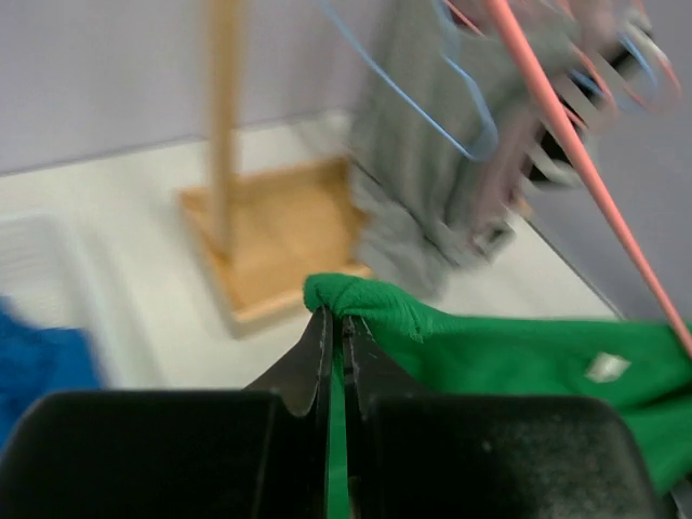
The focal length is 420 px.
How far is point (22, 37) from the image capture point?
507 millimetres

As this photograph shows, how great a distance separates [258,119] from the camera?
0.810 metres

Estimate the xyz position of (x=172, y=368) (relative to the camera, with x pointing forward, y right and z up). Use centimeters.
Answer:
(51.4, -21.5, -12.8)

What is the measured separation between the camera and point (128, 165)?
68.0cm

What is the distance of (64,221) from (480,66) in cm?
49.2

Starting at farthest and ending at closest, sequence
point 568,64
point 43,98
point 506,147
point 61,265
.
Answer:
point 43,98 → point 61,265 → point 506,147 → point 568,64

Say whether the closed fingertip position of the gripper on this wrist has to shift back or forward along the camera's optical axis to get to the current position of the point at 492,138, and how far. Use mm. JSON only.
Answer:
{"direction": "forward", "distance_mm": 319}

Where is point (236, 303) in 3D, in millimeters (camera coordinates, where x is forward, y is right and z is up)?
(530, -140, -50)

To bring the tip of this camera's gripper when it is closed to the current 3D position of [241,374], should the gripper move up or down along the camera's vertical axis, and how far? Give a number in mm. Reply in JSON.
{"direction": "down", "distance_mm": 120}

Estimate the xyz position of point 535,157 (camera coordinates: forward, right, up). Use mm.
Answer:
(536, 241, 136)

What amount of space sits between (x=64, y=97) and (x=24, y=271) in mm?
254

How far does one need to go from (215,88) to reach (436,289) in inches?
17.19

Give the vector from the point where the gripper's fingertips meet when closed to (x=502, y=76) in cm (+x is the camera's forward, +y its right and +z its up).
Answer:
(26.9, 15.6, 20.7)

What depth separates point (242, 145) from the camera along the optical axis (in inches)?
30.26

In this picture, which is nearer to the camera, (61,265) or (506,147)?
(506,147)

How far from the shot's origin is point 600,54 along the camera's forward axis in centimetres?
35.8

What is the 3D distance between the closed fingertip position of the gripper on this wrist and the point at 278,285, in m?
0.470

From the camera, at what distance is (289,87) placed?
787 mm

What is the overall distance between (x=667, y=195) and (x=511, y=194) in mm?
366

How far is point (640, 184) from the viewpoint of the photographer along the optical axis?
0.712 m

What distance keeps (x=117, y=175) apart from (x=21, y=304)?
24.6cm

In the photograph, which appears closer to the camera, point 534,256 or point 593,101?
point 593,101

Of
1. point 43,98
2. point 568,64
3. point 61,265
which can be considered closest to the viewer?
point 568,64

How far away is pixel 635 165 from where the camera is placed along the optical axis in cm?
71.0

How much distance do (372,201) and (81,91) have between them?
1.458 feet

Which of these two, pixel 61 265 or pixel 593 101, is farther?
pixel 61 265

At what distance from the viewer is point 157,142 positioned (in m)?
0.724
